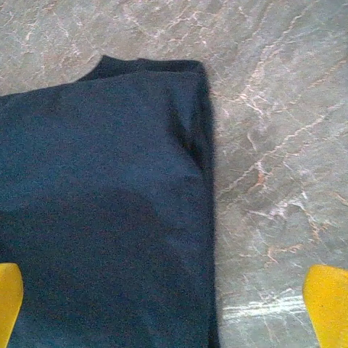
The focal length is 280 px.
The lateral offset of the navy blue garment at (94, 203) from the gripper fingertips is 0.050 m left.
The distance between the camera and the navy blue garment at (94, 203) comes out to 0.206 m.
